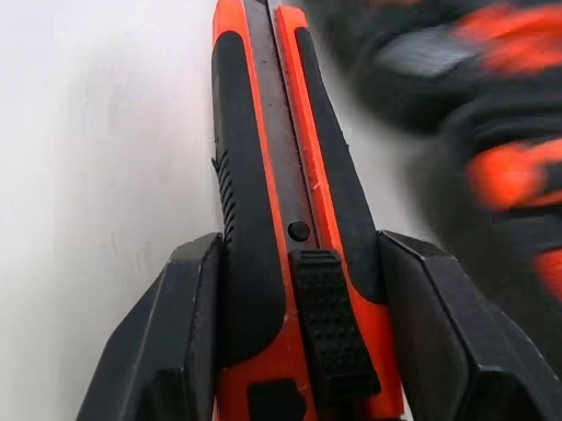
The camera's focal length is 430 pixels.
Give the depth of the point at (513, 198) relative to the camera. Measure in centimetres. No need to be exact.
15
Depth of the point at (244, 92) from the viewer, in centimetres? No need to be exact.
12
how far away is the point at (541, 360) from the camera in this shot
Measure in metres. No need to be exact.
0.06
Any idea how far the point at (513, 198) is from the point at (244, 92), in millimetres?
95
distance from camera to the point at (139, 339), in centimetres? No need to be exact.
6
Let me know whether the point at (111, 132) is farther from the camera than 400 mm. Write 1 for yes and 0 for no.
0
